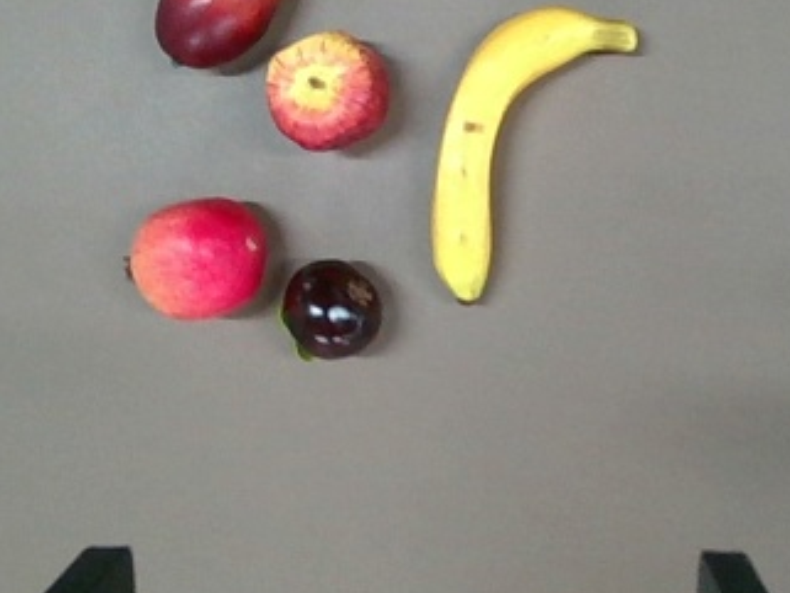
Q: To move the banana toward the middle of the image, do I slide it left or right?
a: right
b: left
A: b
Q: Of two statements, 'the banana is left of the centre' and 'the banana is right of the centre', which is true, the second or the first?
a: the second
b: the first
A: a
